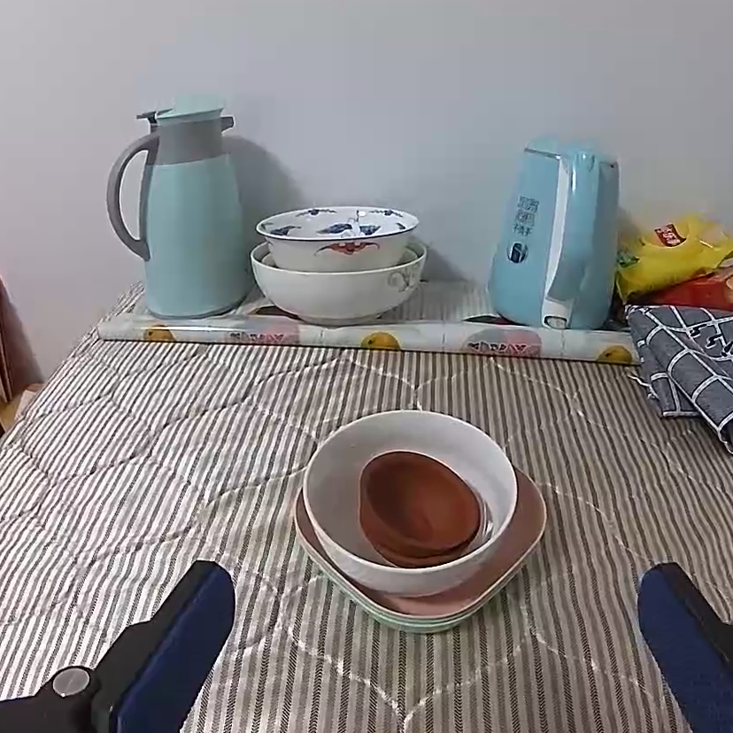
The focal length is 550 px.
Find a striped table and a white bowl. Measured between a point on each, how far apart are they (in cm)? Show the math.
Striped table: pixel (534, 732), depth ≈ 25.9 cm
White bowl: pixel (339, 511), depth ≈ 30.2 cm
Offset across the image ≈ 16.1 cm
Depth offset = 30.2 - 25.9 = 4.3 cm
Distance = √(offset across the image² + depth offset²) = √(16.1² + 4.3²) = 16.7 cm
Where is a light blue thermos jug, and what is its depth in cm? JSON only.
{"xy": [183, 212], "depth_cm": 50.7}
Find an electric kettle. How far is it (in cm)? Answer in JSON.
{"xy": [555, 238], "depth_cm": 52.5}
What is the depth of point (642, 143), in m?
0.604
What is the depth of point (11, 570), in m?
0.293
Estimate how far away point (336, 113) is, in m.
0.576
